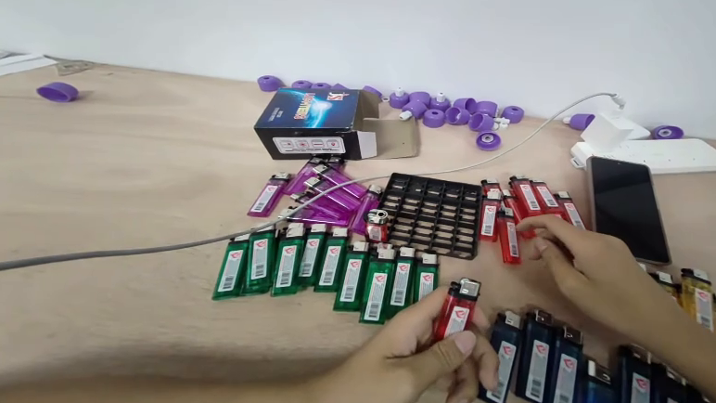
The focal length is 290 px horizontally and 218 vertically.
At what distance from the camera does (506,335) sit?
0.888ft

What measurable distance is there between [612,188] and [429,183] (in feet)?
2.47

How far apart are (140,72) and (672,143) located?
988 mm

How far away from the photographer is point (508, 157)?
1.282 ft

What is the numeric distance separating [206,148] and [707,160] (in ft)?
2.47

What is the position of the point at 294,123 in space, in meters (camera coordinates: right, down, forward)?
(-0.079, -0.132, 0.366)

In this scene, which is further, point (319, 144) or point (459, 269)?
point (319, 144)

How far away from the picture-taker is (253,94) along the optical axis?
543mm

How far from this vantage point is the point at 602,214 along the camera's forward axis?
772 millimetres

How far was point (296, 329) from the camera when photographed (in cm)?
30.7

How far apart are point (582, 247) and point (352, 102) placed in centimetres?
34.3

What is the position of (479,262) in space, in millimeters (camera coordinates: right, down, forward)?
(131, 84, 316)

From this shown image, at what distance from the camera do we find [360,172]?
1.297 ft

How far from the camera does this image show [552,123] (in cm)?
43.5

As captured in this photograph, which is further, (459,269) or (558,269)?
(459,269)

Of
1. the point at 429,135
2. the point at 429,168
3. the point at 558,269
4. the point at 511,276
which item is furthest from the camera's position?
the point at 429,135

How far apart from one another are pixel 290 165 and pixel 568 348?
397 mm

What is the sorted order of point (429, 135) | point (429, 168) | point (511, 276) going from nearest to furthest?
point (511, 276) < point (429, 168) < point (429, 135)

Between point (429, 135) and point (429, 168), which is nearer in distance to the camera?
point (429, 168)

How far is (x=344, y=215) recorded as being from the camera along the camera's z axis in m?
0.36

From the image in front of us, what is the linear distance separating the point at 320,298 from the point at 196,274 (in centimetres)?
12.7

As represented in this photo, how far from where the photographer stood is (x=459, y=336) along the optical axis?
0.24 metres

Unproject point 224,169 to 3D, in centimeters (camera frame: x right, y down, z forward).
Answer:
(-17.5, -6.4, 43.3)
